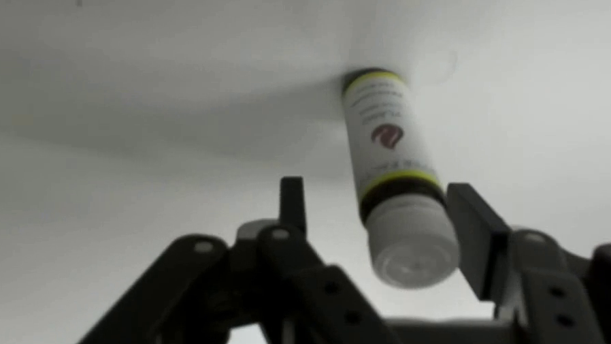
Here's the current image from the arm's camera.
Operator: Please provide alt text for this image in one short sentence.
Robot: A small labelled container with a white cap stands on a pale surface near a dark robotic gripper.
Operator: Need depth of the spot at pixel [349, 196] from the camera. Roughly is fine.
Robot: 8 in
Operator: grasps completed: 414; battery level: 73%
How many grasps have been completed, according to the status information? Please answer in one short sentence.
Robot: A total of 414 grasps have been completed.
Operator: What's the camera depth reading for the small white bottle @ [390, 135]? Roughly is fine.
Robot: 5 in
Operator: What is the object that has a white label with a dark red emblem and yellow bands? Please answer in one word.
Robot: Bottle
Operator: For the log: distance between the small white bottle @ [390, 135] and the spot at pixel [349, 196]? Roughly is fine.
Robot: 3 in
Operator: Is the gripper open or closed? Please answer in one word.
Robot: Open
